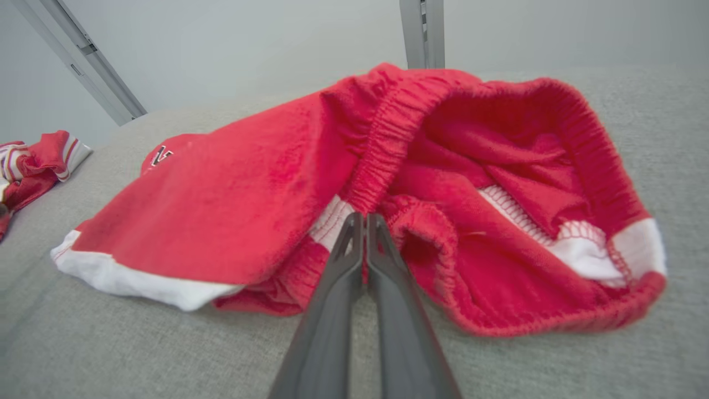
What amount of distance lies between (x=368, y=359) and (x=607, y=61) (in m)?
0.600

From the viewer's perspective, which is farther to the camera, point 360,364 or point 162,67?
point 162,67

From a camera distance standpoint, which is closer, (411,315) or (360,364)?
(411,315)

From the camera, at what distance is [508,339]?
9.5cm

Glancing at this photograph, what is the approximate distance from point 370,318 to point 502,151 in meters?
0.090

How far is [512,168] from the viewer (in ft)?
0.393

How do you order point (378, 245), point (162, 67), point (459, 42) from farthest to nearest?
point (162, 67) → point (459, 42) → point (378, 245)

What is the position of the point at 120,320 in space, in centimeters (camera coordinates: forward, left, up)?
(14.7, 13.0, -6.8)

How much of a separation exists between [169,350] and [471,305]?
0.137m

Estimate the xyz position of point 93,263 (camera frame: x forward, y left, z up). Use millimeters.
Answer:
(150, 149, -37)

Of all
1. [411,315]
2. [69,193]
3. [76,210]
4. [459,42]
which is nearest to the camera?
[411,315]

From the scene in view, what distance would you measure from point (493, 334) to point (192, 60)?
906mm

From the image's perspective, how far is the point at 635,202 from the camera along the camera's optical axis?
0.300 feet

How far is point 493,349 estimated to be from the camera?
0.310 ft

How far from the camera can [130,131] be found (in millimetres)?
408

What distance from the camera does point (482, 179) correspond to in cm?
12.4

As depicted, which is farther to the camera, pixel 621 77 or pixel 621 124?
pixel 621 77

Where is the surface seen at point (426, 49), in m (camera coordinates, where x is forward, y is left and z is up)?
(0.525, -0.140, 0.287)

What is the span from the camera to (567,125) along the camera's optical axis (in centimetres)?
11.2

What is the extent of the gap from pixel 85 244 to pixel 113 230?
0.085ft

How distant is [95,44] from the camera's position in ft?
2.639

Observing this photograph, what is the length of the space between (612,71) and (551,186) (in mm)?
186

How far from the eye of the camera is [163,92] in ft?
2.801
